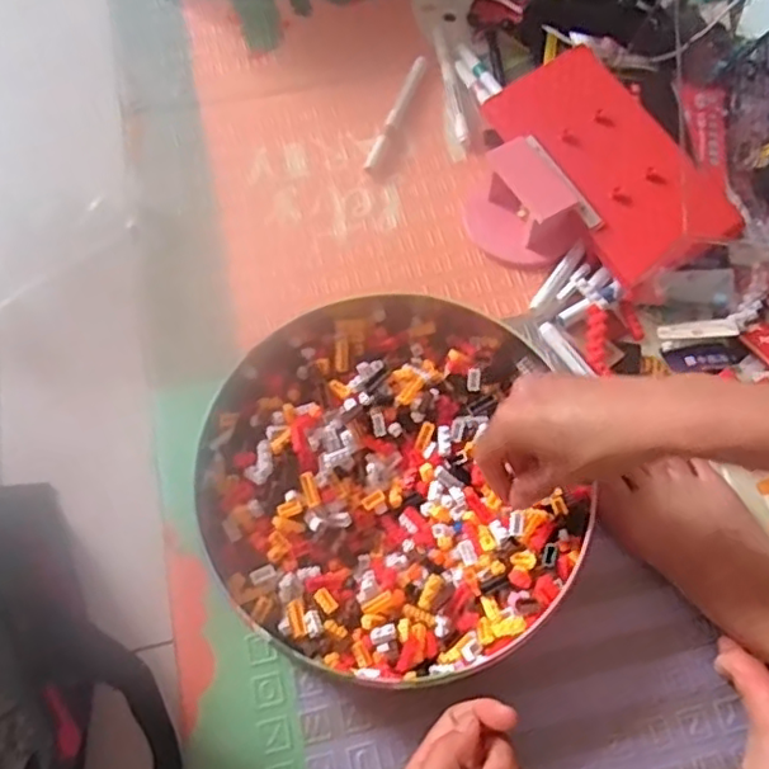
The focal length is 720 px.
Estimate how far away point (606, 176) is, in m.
0.56
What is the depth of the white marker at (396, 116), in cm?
62.9
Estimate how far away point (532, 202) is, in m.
0.54
